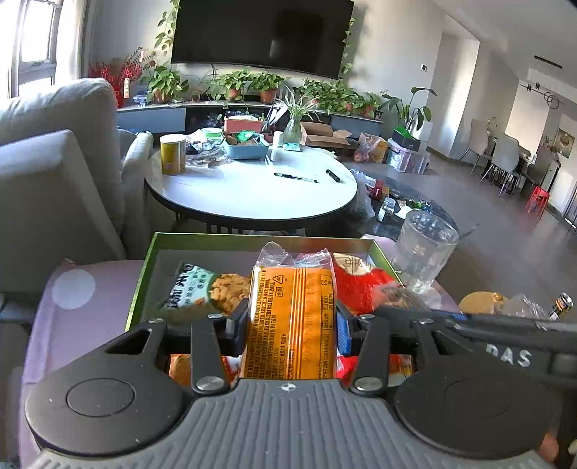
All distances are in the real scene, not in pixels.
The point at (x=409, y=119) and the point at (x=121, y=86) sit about 2.921 meters from each other.
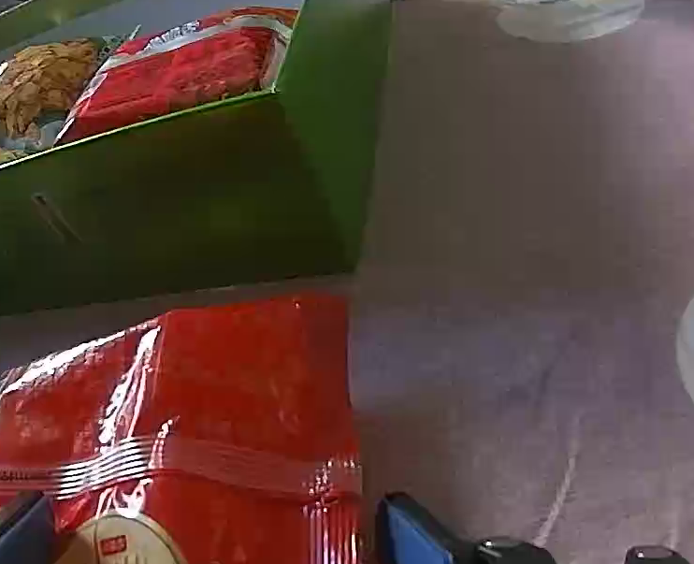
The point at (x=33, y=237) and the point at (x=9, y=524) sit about 0.149 meters from each other.
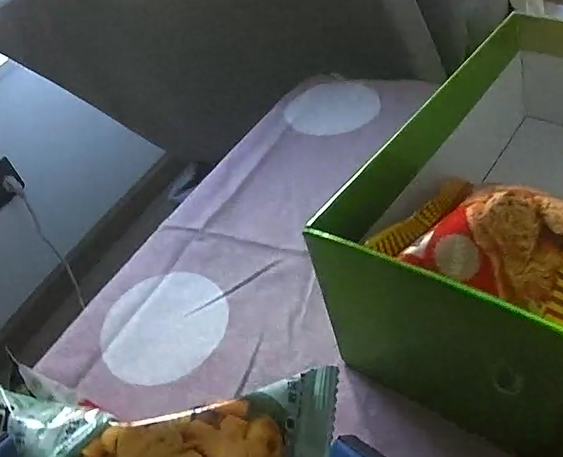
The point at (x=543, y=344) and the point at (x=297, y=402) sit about 0.064 meters from each other.
